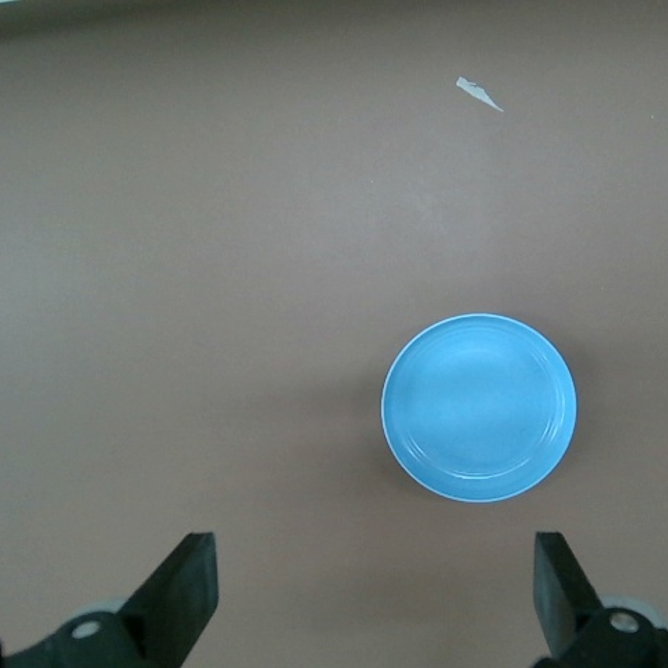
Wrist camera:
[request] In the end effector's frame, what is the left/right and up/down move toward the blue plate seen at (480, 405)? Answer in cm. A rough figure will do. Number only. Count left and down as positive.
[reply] (-8, 4)
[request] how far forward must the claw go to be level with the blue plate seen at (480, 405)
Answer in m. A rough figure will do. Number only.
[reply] 0.40
